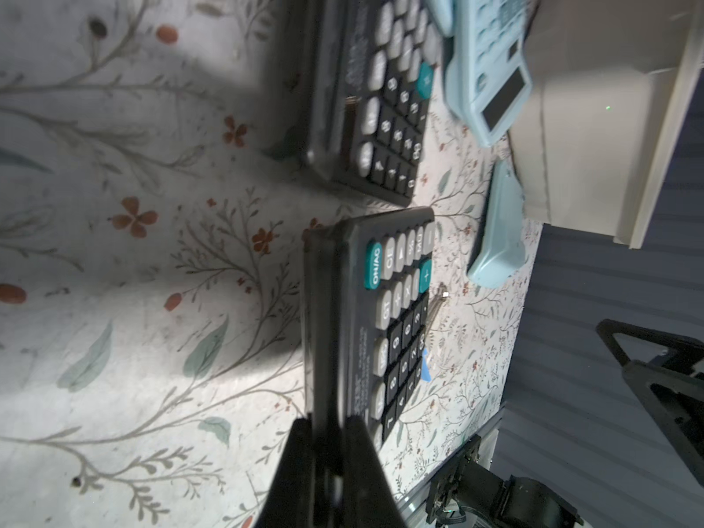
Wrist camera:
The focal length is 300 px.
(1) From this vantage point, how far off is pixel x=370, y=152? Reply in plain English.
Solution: About 166 mm from the camera.
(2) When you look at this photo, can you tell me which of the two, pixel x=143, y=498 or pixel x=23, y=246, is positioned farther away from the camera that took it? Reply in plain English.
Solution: Pixel x=143, y=498 is farther.
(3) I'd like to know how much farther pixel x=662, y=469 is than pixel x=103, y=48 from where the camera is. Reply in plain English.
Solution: Roughly 508 mm.
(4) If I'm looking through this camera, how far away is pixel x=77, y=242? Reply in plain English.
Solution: 93 mm.
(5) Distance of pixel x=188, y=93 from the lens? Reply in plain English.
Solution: Pixel x=188, y=93 sits about 111 mm away.
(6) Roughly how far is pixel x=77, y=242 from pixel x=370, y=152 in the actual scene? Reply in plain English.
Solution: Somewhere around 137 mm.
